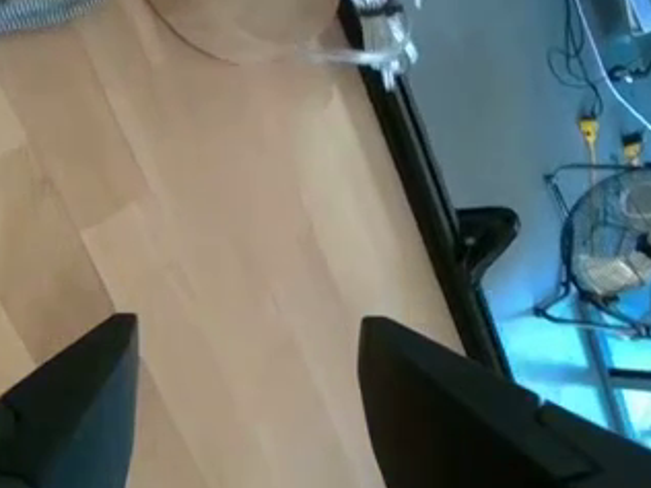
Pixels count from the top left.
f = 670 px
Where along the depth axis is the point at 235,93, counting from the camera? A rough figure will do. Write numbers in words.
three hundred eighty-one millimetres

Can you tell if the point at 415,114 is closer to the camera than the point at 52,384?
no

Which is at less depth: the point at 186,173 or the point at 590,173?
the point at 186,173

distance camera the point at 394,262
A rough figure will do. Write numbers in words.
four hundred eighty-five millimetres

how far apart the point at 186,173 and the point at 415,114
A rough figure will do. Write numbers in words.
one hundred ninety-five millimetres

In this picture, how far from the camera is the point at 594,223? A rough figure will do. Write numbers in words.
two thousand seven hundred sixty-seven millimetres

